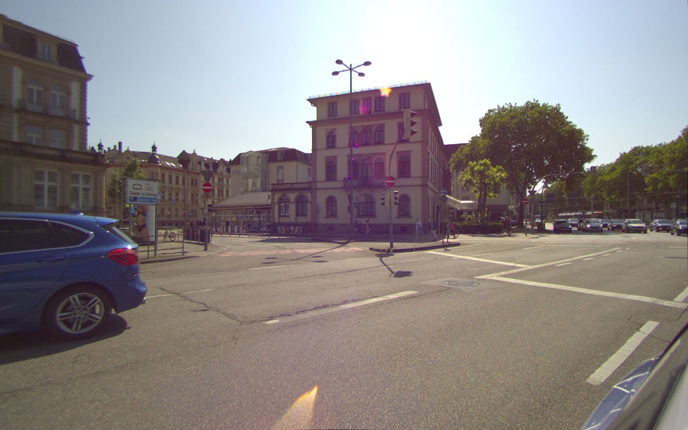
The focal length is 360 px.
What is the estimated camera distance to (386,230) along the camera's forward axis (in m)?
39.6

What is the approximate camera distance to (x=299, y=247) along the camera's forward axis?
21525 millimetres

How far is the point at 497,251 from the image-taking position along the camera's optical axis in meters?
17.1

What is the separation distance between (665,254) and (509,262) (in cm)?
743

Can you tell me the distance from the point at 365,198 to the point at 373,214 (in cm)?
356

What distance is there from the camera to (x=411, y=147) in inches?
1534

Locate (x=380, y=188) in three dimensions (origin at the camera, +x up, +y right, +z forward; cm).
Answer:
(241, 458, 3999)

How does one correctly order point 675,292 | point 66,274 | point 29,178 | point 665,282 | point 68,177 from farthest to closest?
1. point 68,177
2. point 29,178
3. point 665,282
4. point 675,292
5. point 66,274

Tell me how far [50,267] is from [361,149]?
37.9m

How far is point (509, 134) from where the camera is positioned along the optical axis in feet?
173

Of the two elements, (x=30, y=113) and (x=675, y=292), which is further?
(x=30, y=113)

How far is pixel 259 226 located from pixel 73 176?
23.6 meters

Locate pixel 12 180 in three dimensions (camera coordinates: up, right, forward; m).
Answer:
(2.10, -23.80, 25.93)

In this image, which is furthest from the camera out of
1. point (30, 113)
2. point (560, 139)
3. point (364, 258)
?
point (560, 139)

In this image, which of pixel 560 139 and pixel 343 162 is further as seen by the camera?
pixel 560 139

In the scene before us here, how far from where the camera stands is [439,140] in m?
53.0

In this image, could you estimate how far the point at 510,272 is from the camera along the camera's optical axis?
945 centimetres

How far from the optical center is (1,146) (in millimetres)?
25202

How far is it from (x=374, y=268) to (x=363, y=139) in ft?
104

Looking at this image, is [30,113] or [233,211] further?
[233,211]

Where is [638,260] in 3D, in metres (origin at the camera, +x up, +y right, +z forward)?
(-1.60, 9.97, 11.88)

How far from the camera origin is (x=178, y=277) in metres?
10.1

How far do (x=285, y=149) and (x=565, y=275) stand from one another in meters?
72.3
